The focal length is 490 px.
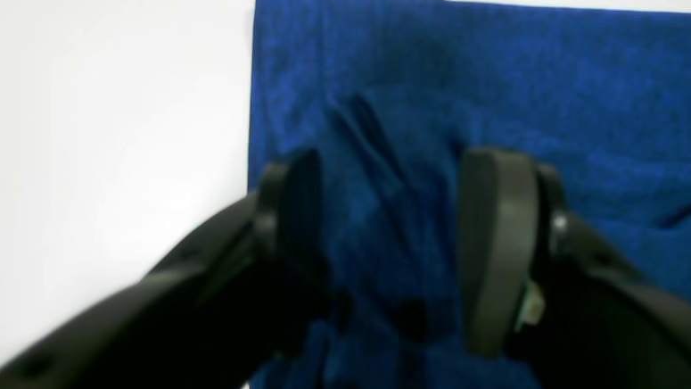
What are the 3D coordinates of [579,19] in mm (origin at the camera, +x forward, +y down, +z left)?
(165, -62, -83)

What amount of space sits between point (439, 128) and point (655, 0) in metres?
0.10

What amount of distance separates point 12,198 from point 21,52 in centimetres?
4.2

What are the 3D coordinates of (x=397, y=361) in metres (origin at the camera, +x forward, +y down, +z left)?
(0.149, 0.052, -0.017)

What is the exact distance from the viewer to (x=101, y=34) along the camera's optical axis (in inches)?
6.09

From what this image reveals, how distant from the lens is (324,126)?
15.3 cm

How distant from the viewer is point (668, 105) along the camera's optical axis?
0.17 metres

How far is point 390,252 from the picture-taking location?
0.15m

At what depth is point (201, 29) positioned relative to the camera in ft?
0.52

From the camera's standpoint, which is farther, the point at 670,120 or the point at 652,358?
the point at 670,120

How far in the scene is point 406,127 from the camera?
5.92 inches

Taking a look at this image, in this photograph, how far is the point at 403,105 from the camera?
0.503ft

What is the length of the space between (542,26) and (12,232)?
0.18 meters

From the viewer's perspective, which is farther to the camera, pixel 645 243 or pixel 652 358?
pixel 645 243

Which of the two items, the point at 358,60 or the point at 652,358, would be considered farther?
the point at 358,60

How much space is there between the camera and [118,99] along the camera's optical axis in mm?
154

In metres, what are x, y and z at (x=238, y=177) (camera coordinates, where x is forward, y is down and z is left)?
(0.156, -0.005, 0.032)

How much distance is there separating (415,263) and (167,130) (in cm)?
8.6

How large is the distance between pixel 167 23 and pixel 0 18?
0.04 m

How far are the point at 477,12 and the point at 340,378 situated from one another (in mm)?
127

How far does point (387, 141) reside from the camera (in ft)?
0.49
